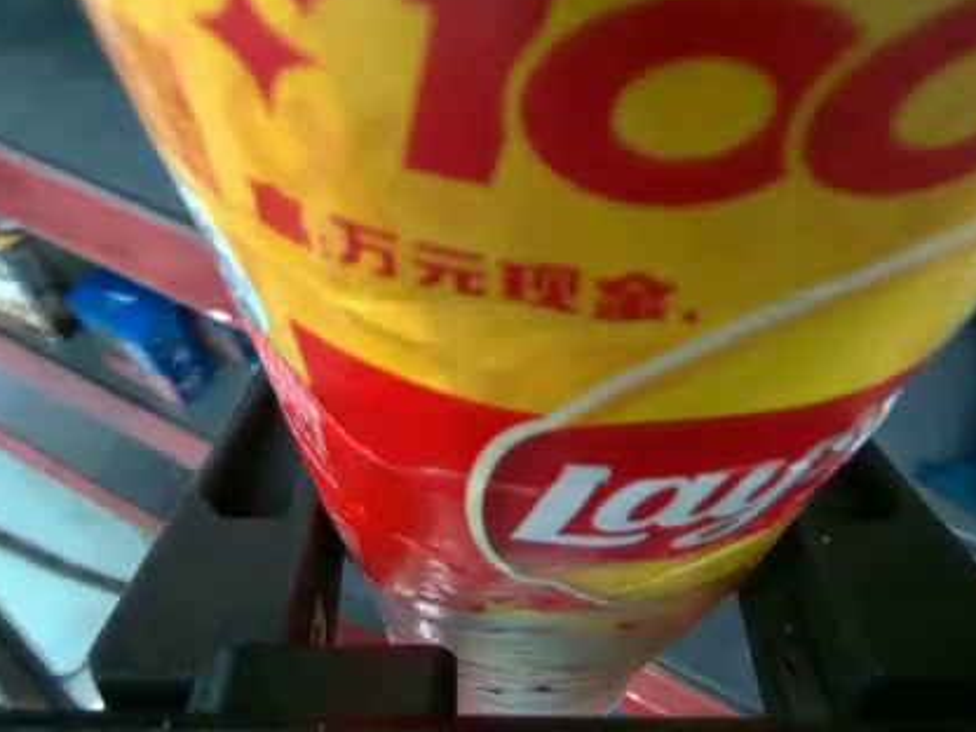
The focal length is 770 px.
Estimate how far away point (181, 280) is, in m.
0.419
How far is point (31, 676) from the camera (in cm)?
40.4
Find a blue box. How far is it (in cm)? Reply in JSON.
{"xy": [139, 322], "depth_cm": 68.6}
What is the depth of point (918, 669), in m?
0.070
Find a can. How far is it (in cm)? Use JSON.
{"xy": [625, 148], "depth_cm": 3.9}
